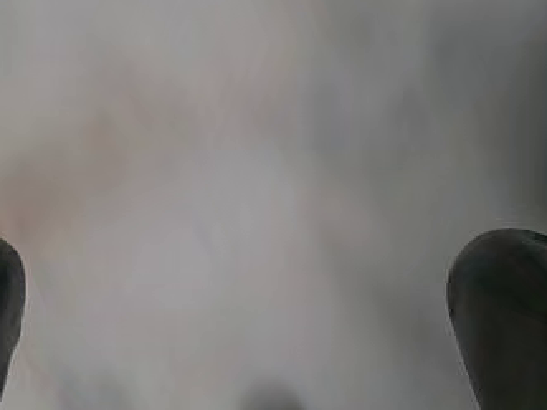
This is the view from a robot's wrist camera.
[request] Going by depth from the camera, is point column 20, row 303 the nearer one relative to point column 53, row 343? Reply YES or NO.
[reply] YES
[request] What is the distance between point column 228, row 88 and point column 185, row 404, measured point to point? Round it.
[reply] 0.32 metres
[request] what depth is point column 43, row 197 at
Round it.
[reply] 0.62 metres
[request] how about point column 175, row 151, is it farther than 1 metre from the camera
Reply YES or NO.
[reply] NO
[request] In this image, which is closer: point column 228, row 88 or point column 185, row 404?
[reply] Point column 185, row 404
[request] how far away is point column 280, row 176 from the camera in this shot
Round it.
[reply] 0.67 metres
